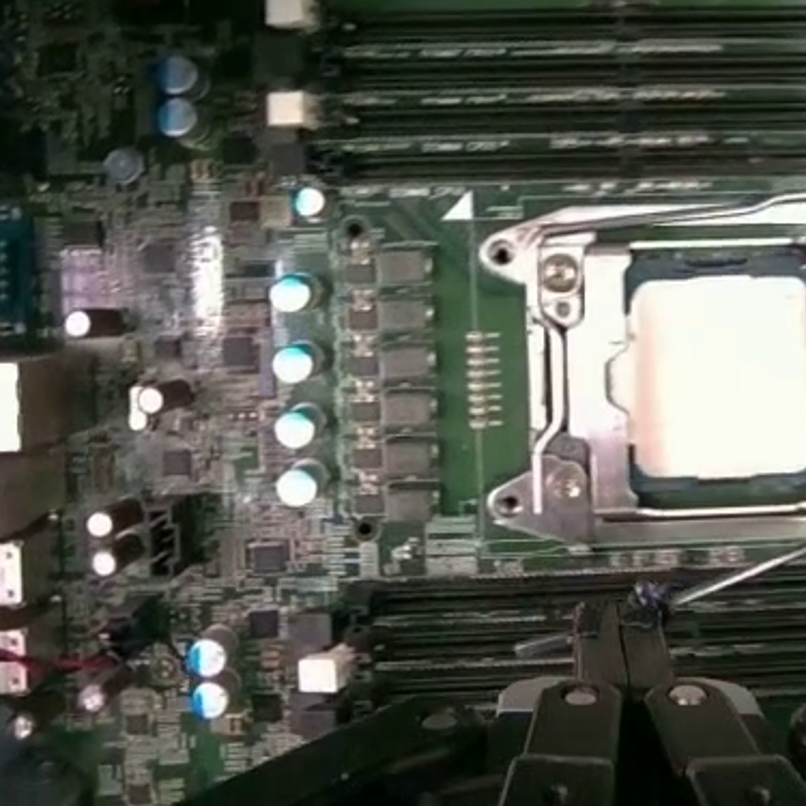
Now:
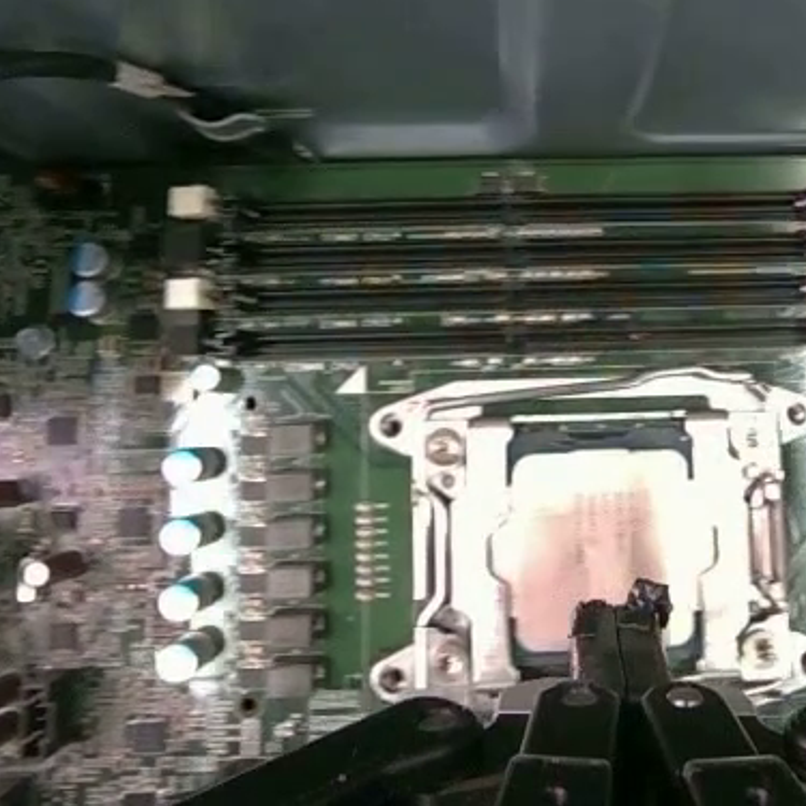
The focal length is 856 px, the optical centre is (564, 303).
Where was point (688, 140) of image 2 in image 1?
out of view
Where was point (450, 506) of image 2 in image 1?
[566, 334]
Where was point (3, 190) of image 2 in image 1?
[73, 1]
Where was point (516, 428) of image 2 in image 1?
[634, 255]
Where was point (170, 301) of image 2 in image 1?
[273, 118]
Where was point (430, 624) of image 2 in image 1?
[547, 451]
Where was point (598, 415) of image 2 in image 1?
[717, 242]
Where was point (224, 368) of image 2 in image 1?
[328, 192]
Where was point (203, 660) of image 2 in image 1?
[320, 486]
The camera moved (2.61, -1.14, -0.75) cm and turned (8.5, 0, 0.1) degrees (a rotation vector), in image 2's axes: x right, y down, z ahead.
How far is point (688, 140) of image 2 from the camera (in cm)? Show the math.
Match in image 1: out of view, so can't triangulate
Depth by eye ≈ 20.3 cm
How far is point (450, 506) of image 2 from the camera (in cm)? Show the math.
Match in image 1: (566, 334)
Lens distortion: small
With the camera's turn undone = (566, 334) rotated by (-8.5, 0, -0.1) degrees = (566, 463)
Parallax in x = 566 − 450 = 116 px
Pixels from centre = 566 − 564 = 2 px
Depth = (focal length × move right − pixels from centre × move ahead) ÷ parallax = (856 × 2.61 − 2 × (-0.75)) ÷ 116 = (2234.16 − (-1.5)) ÷ 116 = 2235.66 ÷ 116 = 19.3 cm
